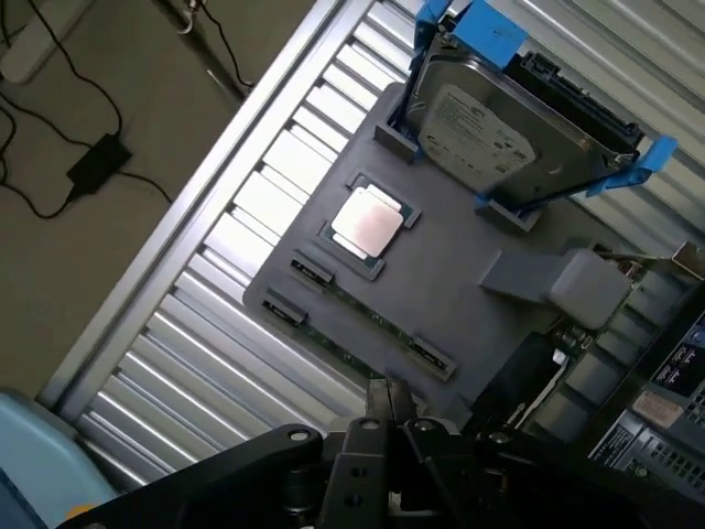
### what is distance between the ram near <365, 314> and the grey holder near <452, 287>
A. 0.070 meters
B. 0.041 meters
A. 0.070 meters

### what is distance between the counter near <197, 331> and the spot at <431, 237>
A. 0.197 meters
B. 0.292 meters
A. 0.197 meters

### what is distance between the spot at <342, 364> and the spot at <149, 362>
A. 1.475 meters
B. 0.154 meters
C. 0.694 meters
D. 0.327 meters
B. 0.154 meters

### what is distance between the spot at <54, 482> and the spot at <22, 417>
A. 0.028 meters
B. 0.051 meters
B. 0.051 meters

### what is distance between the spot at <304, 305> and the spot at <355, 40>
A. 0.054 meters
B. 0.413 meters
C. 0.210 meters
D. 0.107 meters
C. 0.210 meters

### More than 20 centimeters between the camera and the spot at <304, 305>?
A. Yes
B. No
A. Yes

